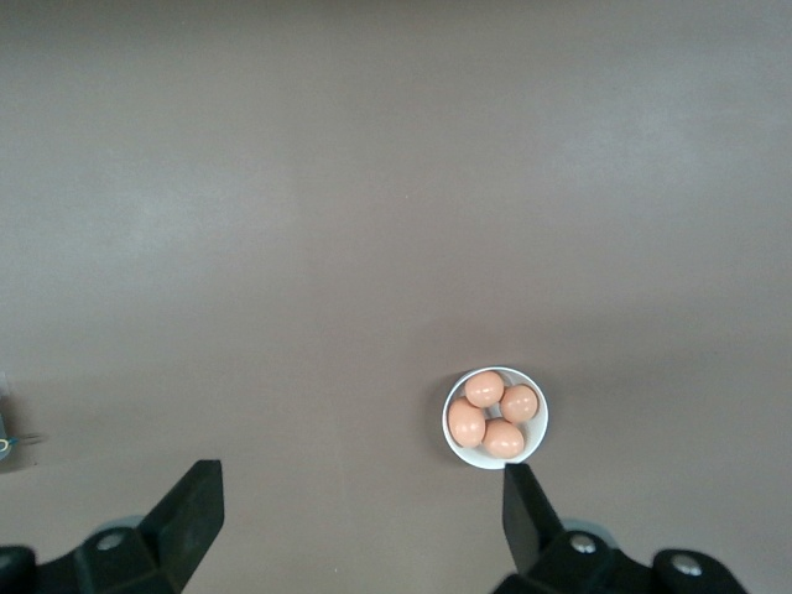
[request] Relative to the hand, does the bowl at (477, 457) fall on the left or right?
A) right B) left
[reply] A
[request] How far left or right should I steer the arm to line up with the orange-brown egg at (521, 401)?
A) 15.1 cm left B) 15.1 cm right
[reply] B
[request] How far in front of the tool tip does the orange-brown egg at (521, 401) sit along the gripper's axis, ignoring sideways offset?
A) 17.4 cm B) 36.0 cm C) 8.4 cm D) 74.4 cm
[reply] B
[request] how far is the bowl in front of gripper along the direction its pointing
A) 153.7 cm B) 94.9 cm C) 58.6 cm D) 36.1 cm
[reply] D
